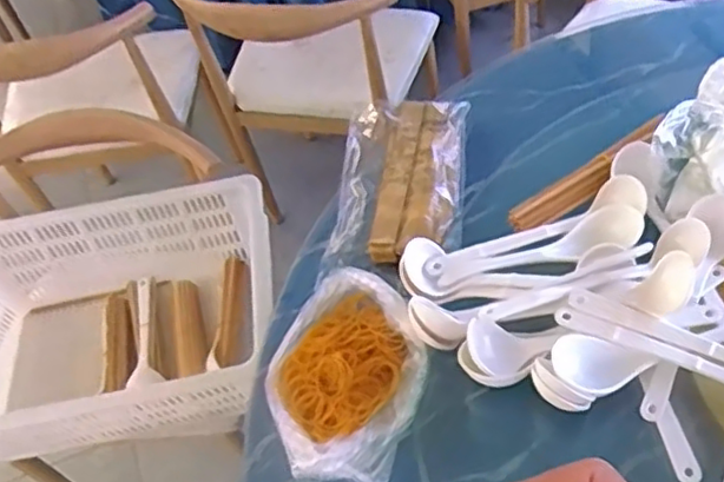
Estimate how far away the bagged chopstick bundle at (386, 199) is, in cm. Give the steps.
Endpoints: (386, 105), (386, 267)
Physical size ≈ 22.7 cm
Size in pixels = 267 - 105 = 162 px
Focal length ≈ 730 px
Distance = focal length × physical size / size in pixels = 730 × 22.7 / 162 = 102.3 cm
